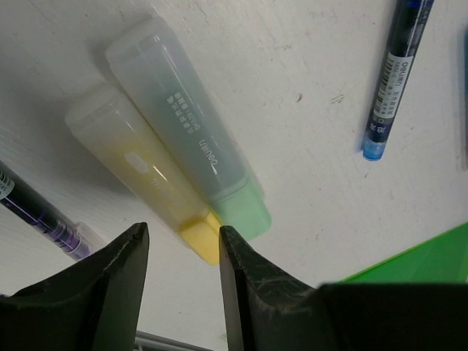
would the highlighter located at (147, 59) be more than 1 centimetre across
yep
